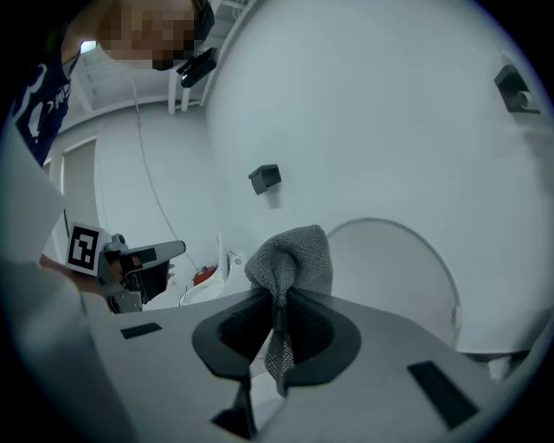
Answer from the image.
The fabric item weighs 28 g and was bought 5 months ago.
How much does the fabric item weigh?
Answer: The fabric item weighs 28 g.
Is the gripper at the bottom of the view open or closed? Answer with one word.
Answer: Closed
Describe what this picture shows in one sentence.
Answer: A wide-angle view shows a black gripper holding a grey cloth in a white room, with a person on the left holding another gripper device that has a black and white marker on it.
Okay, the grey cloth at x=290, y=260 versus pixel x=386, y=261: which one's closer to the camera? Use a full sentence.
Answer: Weighing the grey cloth at x=290, y=260 against pixel x=386, y=261 for camera distance, the nearer is the grey cloth at x=290, y=260.
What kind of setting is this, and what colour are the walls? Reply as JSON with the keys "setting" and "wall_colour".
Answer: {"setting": "indoor room", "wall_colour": "white"}
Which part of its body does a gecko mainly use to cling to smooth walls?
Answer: Its toe pads
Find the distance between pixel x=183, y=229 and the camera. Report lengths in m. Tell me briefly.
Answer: Along the camera's viewing axis, pixel x=183, y=229 is 1.418 metres out.
